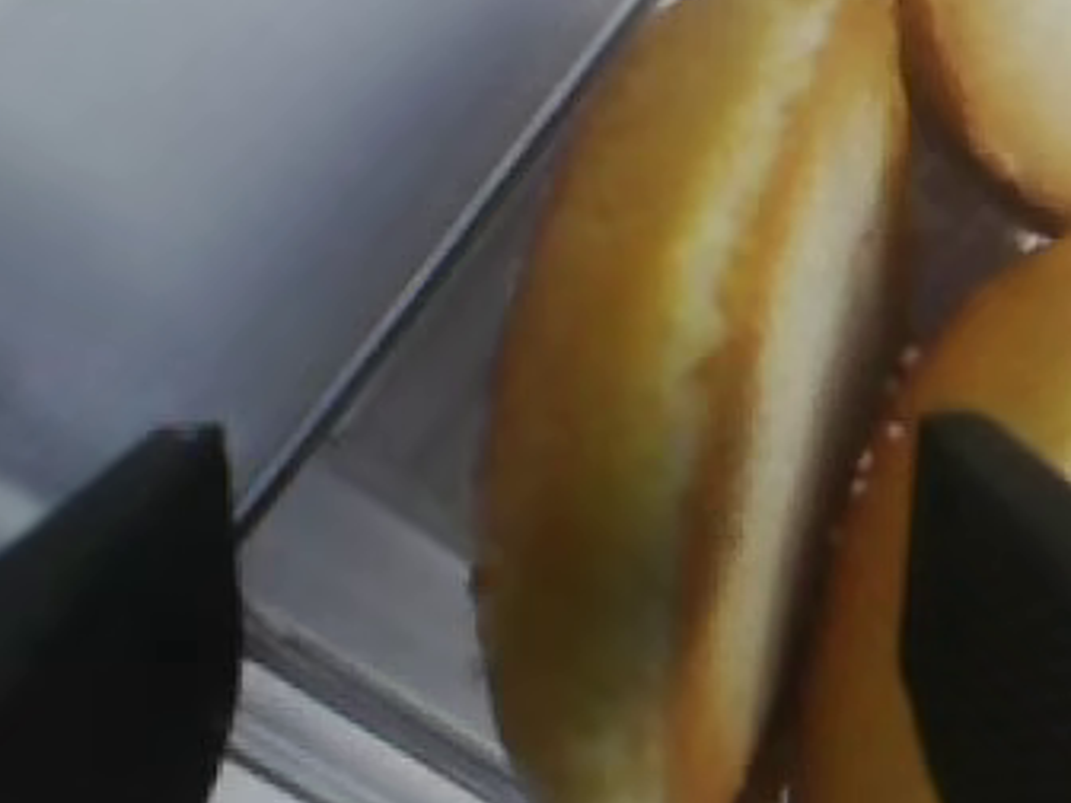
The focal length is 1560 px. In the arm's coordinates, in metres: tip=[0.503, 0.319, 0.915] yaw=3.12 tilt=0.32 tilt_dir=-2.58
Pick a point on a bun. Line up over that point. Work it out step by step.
Bun: at (693, 336)
Spot straight below the gripper: (556, 573)
Error right in the image ≈ 0.011 m
Error up in the image ≈ 0.019 m
Image right, in the arm's axes = (cos(yaw), sin(yaw)) = (cos(3.12), sin(3.12)) = (-1.000, 0.022)
Image up, in the arm's axes = (-sin(yaw), cos(yaw)) = (-0.022, -1.000)
Move = error right × image right + error up × image up = 0.011 × (-1.000, 0.022) + 0.019 × (-0.022, -1.000) = (-0.011, -0.019) m
New position = tip + move = (0.503, 0.319) + (-0.011, -0.019) = (0.492, 0.300) m
Distance to move = √((-0.011)² + (-0.019)²) = 0.022 m
Lined up to begin with (within 0.02 m)? 0.022 ≥ 0.02, so no
